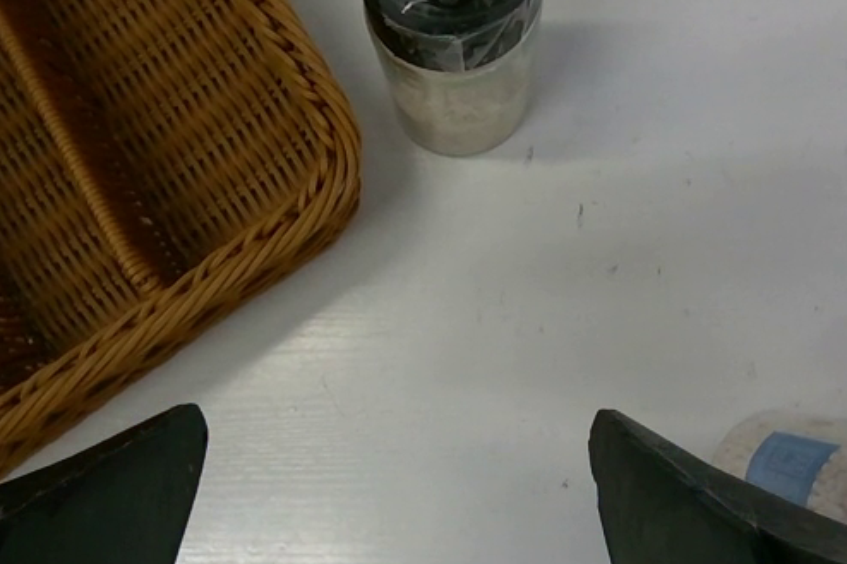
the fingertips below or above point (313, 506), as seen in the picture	Above
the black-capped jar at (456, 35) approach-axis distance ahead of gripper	13 cm
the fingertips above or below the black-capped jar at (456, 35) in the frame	Below
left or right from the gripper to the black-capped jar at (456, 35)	Right
